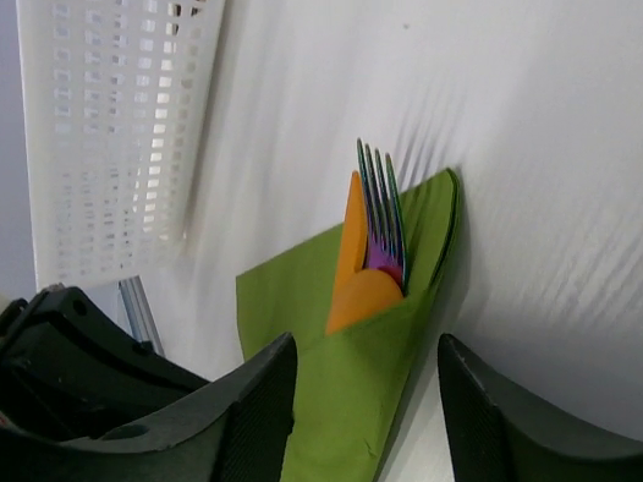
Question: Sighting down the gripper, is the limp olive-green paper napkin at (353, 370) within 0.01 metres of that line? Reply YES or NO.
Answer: NO

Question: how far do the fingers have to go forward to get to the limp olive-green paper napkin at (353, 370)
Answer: Around 7 millimetres

